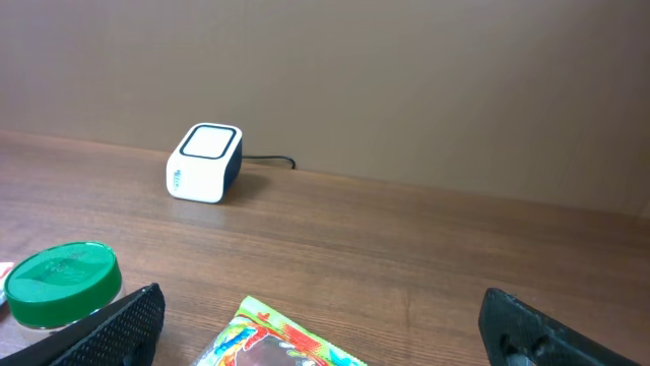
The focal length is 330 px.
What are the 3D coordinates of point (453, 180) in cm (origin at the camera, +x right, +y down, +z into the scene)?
(24.6, -0.2, 61.5)

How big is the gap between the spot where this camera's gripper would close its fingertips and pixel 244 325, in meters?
0.201

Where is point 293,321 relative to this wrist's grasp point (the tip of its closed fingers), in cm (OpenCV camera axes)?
(-2.5, 8.6, 19.0)

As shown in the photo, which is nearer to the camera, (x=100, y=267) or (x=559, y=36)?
(x=100, y=267)

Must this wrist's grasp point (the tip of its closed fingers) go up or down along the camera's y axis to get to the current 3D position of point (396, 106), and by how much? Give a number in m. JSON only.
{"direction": "up", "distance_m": 0.165}

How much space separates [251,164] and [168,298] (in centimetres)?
35.1

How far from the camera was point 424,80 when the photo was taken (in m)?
0.546

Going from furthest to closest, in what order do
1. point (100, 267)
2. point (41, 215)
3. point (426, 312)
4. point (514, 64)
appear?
point (514, 64) → point (41, 215) → point (426, 312) → point (100, 267)

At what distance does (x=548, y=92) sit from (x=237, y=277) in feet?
1.806

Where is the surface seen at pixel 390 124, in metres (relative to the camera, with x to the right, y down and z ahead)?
(0.121, -0.101, 0.585)

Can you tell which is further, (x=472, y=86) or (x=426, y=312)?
(x=472, y=86)

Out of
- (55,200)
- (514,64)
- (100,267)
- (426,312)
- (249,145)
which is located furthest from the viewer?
(249,145)

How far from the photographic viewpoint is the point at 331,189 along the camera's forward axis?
577 millimetres

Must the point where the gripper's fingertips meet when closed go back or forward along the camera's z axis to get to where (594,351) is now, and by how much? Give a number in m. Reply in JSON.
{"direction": "back", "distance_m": 0.035}

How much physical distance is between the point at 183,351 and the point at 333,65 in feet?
1.505

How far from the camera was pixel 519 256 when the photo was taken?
0.444 meters

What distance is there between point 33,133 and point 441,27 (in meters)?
0.824

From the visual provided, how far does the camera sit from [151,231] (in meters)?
0.421

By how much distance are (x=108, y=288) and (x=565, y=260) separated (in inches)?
20.97

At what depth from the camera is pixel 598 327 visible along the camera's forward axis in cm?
34.2

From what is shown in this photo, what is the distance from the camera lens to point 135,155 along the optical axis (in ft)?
2.071

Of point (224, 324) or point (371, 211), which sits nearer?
point (224, 324)

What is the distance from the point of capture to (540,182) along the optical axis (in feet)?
1.955

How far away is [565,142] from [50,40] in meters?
0.933

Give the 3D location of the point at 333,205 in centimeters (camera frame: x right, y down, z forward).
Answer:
(1.8, 3.8, 52.5)

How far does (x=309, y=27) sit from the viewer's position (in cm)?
53.3

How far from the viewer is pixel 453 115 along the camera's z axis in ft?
1.851
